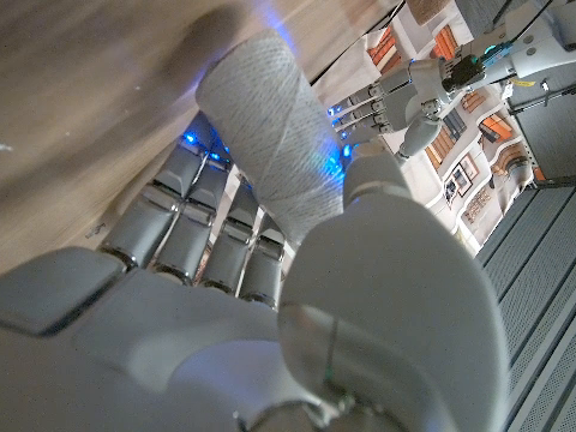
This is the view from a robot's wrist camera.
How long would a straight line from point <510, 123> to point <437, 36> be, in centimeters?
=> Around 42.7 cm.
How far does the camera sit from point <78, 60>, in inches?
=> Depth: 2.8 in.
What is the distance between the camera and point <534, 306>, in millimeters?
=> I'd say 1530 mm.
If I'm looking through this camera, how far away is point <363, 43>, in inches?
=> It's roughly 33.3 in from the lens.
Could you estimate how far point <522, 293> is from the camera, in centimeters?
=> Close to 162.4 cm.
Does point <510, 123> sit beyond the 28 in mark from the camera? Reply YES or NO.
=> YES.
